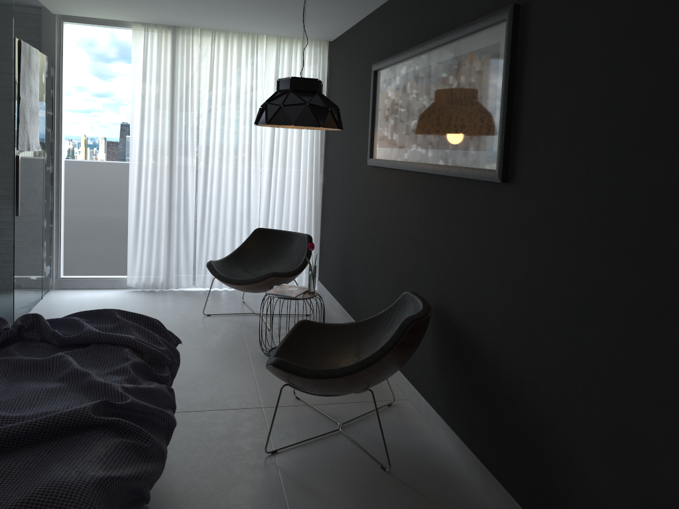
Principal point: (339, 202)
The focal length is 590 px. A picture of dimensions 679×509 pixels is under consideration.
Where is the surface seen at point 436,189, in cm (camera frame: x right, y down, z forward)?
(52, -7, 314)

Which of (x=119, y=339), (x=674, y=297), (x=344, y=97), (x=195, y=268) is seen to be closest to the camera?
(x=674, y=297)

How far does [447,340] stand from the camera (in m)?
2.95

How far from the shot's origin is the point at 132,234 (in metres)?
5.53

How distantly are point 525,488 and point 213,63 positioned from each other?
4.45m

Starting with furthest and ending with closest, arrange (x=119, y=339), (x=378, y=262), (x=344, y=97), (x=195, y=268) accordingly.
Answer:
(x=195, y=268) > (x=344, y=97) > (x=378, y=262) > (x=119, y=339)

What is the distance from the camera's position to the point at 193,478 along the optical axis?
2513 millimetres

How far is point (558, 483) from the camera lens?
2.04 m

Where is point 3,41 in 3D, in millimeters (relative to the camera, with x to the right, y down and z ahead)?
(-2346, -1124, 4091)

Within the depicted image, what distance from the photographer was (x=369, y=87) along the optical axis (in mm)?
4414

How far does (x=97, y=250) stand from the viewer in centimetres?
557

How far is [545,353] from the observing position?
2.14 meters

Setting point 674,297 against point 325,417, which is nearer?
point 674,297

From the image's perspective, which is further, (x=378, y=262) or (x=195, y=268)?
(x=195, y=268)

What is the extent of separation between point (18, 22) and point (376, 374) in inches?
182

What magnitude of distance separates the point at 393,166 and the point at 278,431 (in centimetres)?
171

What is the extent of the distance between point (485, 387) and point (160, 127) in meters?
4.04

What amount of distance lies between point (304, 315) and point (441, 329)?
219 cm

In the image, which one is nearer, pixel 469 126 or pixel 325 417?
pixel 469 126

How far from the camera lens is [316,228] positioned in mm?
5931

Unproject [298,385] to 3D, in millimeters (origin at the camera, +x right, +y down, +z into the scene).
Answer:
(-189, 849, 2714)

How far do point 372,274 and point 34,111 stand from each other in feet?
9.72

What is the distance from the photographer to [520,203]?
2.33 meters
